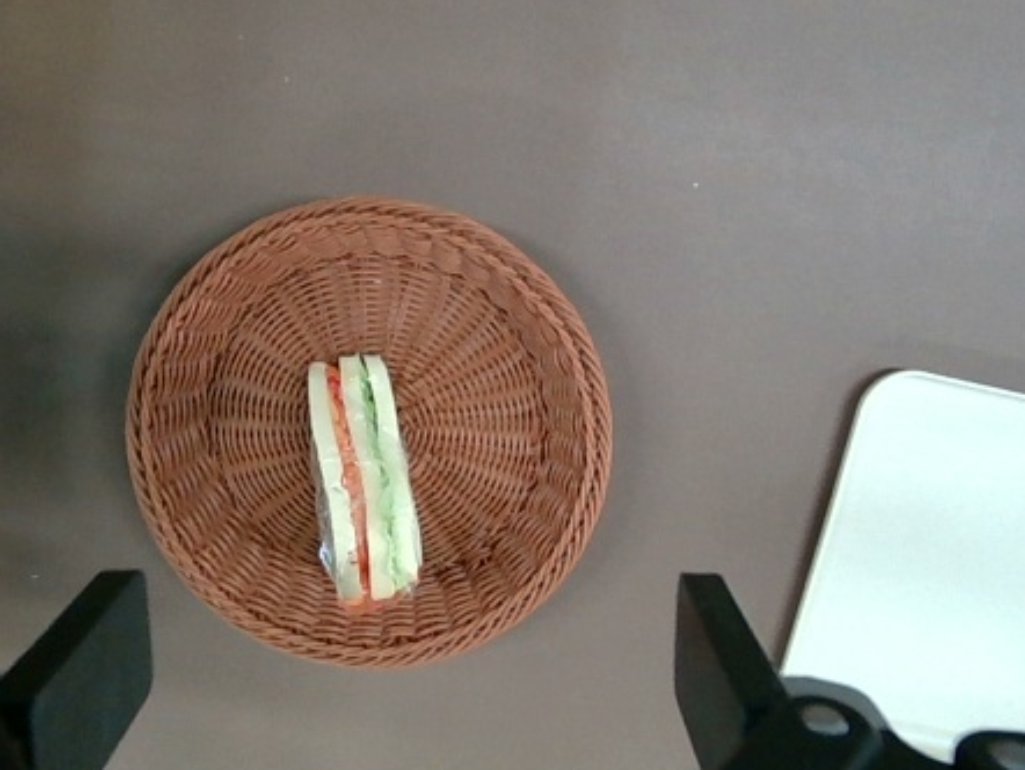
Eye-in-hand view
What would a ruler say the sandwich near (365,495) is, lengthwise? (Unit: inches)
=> ~5.7 in
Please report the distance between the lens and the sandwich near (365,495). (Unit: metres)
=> ~0.510 m
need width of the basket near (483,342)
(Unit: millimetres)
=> ~290 mm
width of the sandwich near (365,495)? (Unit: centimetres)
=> ~5.1 cm
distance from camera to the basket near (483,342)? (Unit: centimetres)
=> ~57.3 cm
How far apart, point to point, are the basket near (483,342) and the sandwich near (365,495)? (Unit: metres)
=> ~0.124 m
